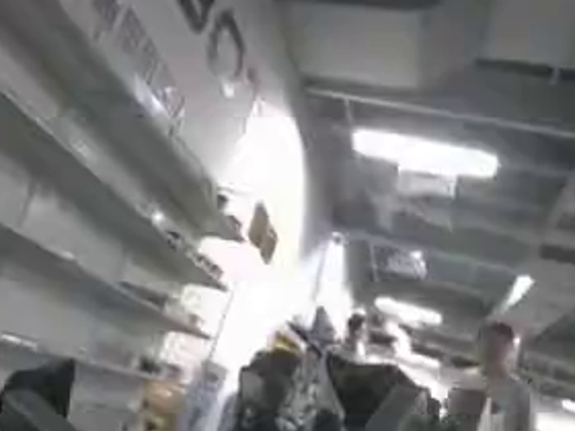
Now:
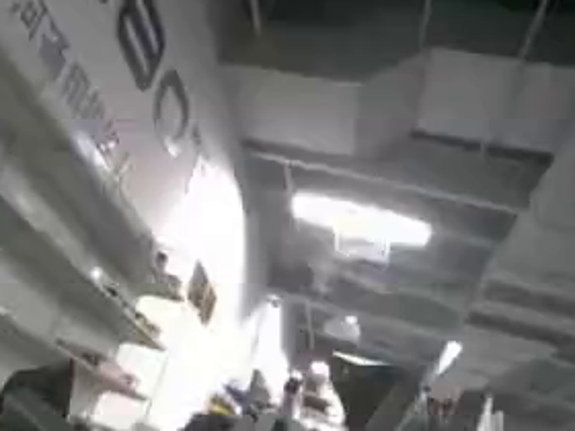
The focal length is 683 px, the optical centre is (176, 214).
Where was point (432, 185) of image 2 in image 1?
[500, 115]
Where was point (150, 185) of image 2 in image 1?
[208, 128]
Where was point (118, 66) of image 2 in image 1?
[170, 9]
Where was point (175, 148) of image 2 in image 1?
[232, 89]
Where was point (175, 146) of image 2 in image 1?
[231, 87]
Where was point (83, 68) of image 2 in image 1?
[136, 15]
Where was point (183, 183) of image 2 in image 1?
[241, 124]
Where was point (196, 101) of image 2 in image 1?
[251, 40]
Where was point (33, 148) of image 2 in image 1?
[92, 98]
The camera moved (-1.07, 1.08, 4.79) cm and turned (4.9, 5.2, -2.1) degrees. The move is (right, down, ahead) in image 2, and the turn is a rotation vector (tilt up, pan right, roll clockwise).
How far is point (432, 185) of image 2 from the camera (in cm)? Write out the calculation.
Same point in image 1: (500, 115)
Lens distortion: small
Without the rotation = (500, 115) rotated by (-4.9, -5.2, 2.1) degrees = (427, 187)
Disparity in x = 427 − 432 = -5 px, too small to triangulate
Estimated depth ≈ 621.9 cm
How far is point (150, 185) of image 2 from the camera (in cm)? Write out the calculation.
Same point in image 1: (208, 128)
Lens distortion: small
Without the rotation = (208, 128) rotated by (-4.9, -5.2, 2.1) degrees = (148, 187)
Disparity in x = 148 − 150 = -2 px, too small to triangulate
Estimated depth ≈ 440.8 cm
